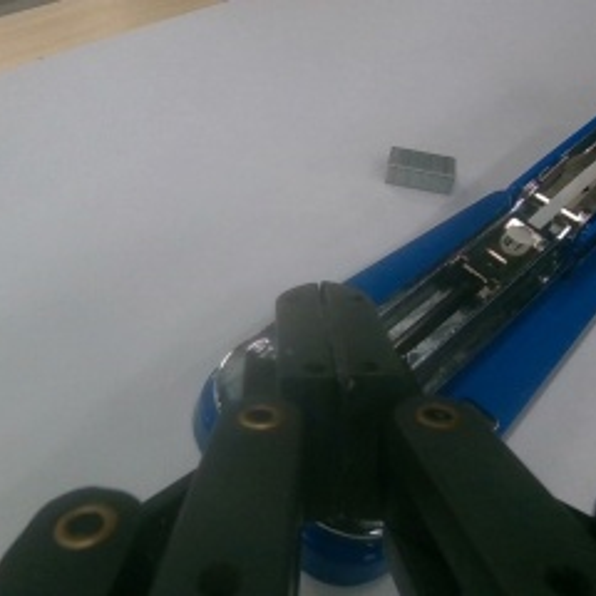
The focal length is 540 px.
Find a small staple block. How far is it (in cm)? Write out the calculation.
Pixel: (420, 170)
Edge pixels: (388, 164), (454, 177)
Size in pixels = sqrt((454 - 388)^2 + (177 - 164)^2) = 67 px
True size: about 2.4 cm
Distance = focal length * true size / size in pixels = 540 * 2.4 / 67 = 19.3 cm
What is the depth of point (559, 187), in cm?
15.0
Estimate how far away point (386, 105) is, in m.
0.23
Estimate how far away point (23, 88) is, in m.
0.23
